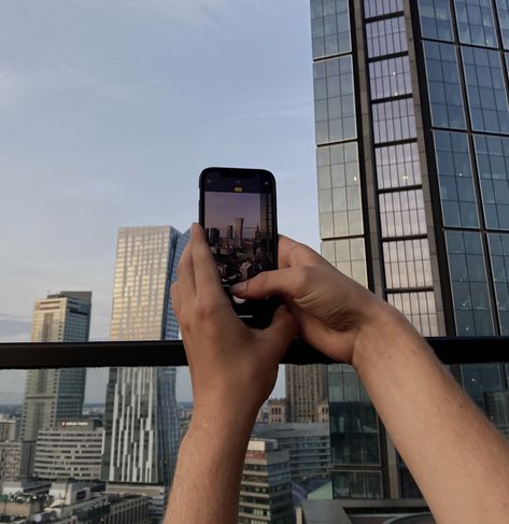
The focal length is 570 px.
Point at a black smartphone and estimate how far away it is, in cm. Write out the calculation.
Position in the image: (241, 231)
Opposite edges: (231, 168), (256, 326)
Apparent size = sqrt((256 - 231)^2 + (326 - 168)^2) = 160 px
True size: about 14.3 cm
Distance from the camera = focal length * true size / apparent size = 570 * 14.3 / 160 = 50.9 cm
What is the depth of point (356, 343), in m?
0.416
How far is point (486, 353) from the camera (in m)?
0.584
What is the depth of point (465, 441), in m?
0.344
